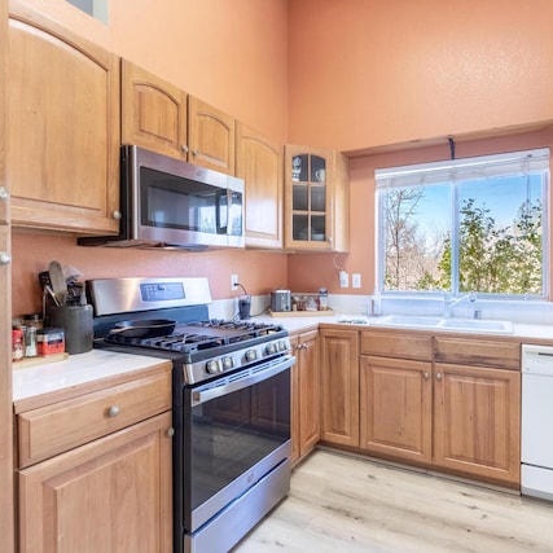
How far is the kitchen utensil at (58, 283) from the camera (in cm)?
168.6
